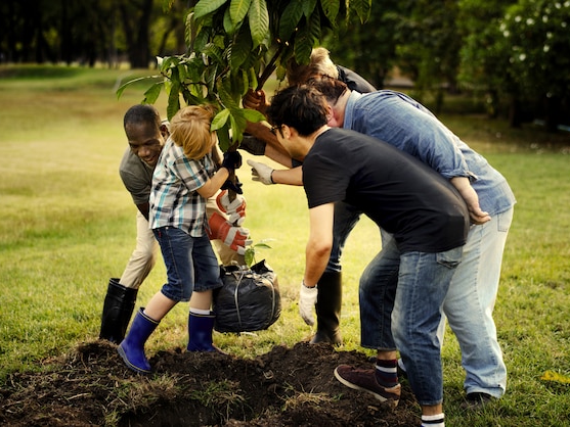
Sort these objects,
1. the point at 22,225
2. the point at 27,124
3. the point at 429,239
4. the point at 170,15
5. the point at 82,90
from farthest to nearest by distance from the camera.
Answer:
the point at 170,15, the point at 82,90, the point at 27,124, the point at 22,225, the point at 429,239

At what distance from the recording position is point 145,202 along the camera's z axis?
16.5ft

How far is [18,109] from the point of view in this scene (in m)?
26.4

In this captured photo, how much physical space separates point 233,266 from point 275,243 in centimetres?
330

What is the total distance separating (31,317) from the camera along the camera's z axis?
5812 millimetres

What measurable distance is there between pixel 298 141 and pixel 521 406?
6.63ft

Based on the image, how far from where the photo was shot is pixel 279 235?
8784 mm

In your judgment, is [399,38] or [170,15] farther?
[170,15]

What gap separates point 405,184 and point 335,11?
0.99m

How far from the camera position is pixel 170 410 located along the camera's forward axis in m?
4.13

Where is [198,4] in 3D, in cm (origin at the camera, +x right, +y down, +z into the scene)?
(-41, -99, 348)

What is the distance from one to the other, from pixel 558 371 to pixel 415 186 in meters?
2.05

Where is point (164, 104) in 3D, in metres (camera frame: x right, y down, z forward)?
(-4.41, -3.98, 27.01)

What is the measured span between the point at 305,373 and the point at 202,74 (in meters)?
1.89

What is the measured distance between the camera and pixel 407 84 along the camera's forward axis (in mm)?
46144

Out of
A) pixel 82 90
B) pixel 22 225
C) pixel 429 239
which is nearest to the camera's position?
pixel 429 239

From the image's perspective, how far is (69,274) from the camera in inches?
279

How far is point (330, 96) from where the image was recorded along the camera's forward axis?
12.8ft

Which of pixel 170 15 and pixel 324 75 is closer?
pixel 324 75

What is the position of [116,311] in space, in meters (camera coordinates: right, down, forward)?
(-1.17, 0.67, 5.11)

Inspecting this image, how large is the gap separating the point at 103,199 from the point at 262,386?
7.54 meters

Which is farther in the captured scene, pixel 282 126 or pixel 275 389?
pixel 275 389

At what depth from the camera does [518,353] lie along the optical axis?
5.01m
